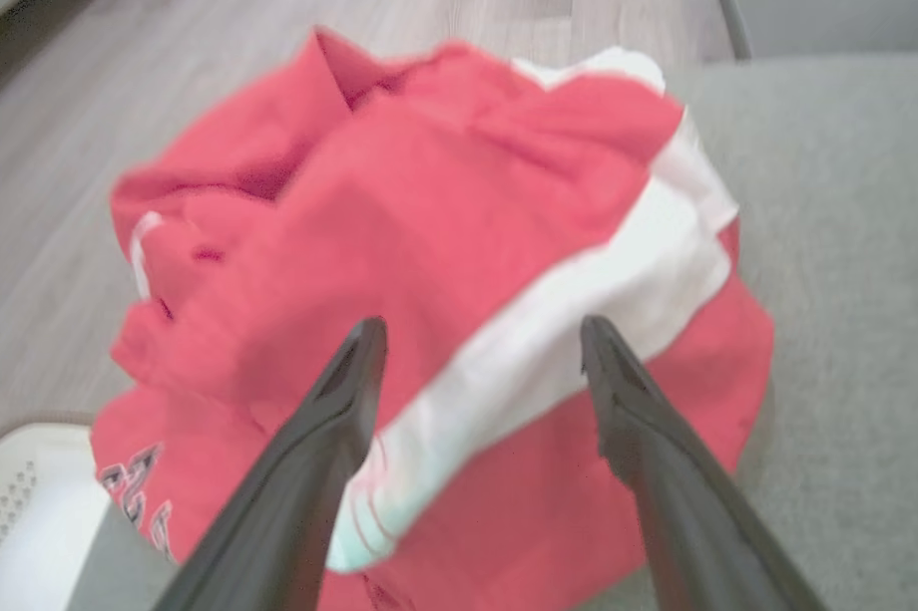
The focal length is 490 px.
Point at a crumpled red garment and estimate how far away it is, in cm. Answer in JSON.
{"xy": [440, 211], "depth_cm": 11.7}
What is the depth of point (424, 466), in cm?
11.0
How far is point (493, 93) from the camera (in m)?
0.209
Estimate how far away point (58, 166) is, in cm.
100.2
